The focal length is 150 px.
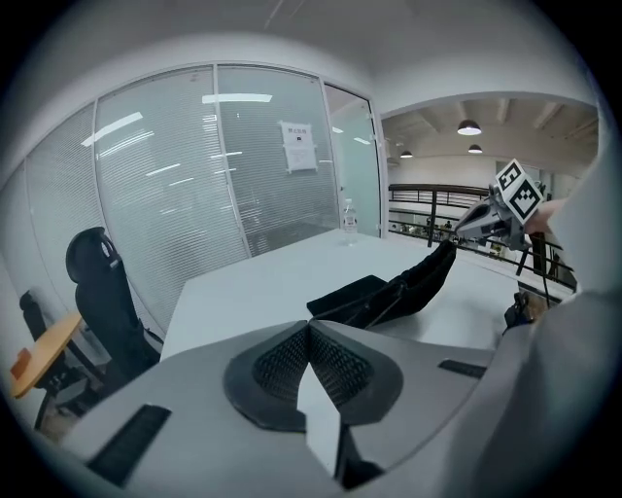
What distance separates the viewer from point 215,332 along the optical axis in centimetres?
32.0

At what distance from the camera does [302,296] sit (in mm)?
424

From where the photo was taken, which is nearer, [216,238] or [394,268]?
[394,268]

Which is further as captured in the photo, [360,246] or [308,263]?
[360,246]

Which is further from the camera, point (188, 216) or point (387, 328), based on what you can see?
point (188, 216)

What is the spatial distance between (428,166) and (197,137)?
564.4 cm

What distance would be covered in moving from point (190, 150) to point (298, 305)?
4.269ft

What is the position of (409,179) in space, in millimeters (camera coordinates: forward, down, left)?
(4065, -2347, -3368)

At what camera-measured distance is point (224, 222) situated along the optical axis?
3.529 ft

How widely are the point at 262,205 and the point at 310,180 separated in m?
0.545

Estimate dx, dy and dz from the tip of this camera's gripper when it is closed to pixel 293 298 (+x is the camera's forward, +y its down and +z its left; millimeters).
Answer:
(310, 90, 54)

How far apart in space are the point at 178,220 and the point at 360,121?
2441mm

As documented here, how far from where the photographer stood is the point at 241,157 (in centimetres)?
100.8

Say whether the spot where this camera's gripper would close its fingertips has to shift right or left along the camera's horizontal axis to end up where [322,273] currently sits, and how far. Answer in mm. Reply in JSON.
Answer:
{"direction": "right", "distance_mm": 40}

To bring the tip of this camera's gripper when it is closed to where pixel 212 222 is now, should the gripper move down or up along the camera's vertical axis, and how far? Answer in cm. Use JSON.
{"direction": "up", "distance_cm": 27.0}

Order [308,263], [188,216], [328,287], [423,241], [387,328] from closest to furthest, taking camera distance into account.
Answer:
[387,328], [328,287], [308,263], [188,216], [423,241]

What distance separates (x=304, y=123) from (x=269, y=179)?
701 millimetres

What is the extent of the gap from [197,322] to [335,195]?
1.627 meters

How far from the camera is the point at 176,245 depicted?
913mm

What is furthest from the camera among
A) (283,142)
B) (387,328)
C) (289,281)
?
(283,142)

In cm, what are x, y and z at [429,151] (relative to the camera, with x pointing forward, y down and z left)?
(321.0, -299.4, -365.5)

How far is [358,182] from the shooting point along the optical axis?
188.9 cm

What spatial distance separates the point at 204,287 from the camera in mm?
542

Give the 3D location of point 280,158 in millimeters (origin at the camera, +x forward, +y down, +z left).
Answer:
(1170, -815, 251)

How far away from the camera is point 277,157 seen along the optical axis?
3.789 feet

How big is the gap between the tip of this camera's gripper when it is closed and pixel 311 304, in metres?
0.284

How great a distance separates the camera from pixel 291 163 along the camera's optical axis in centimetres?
123.1
